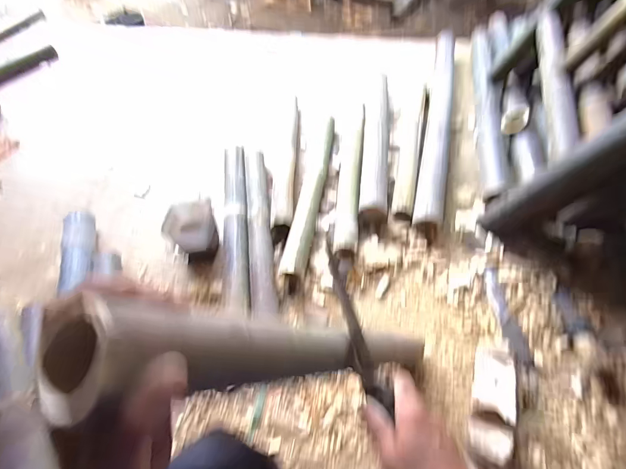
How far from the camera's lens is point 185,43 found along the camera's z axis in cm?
168.1

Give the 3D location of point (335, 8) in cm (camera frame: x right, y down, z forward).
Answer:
(13.5, -131.7, 210.5)

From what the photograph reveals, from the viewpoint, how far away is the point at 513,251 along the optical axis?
83.5 cm

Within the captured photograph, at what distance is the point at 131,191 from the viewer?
1.106 m

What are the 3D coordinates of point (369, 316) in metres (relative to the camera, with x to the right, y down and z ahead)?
(0.126, 0.182, 0.804)

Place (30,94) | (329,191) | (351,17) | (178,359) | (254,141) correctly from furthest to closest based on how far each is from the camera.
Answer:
(351,17) > (30,94) > (254,141) > (329,191) > (178,359)

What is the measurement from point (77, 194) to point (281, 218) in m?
0.674

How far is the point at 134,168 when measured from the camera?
3.811 feet

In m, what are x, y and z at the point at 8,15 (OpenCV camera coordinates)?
(-1.717, -1.238, 2.063)

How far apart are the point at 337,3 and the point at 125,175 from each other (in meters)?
1.683

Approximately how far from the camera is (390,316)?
31.29 inches

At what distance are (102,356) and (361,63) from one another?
4.769ft

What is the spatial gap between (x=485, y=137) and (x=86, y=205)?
3.910 feet

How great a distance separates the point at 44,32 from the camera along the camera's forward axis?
5.252ft

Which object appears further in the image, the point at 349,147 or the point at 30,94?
the point at 30,94

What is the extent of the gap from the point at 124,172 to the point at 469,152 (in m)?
1.069

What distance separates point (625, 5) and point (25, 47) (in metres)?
1.982

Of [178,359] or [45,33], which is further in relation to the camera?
[45,33]

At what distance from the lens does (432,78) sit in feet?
4.072

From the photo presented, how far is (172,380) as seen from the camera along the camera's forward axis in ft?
0.653

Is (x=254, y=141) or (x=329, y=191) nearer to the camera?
(x=329, y=191)

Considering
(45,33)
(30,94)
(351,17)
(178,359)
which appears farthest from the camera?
(351,17)

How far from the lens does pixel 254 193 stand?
39.37 inches
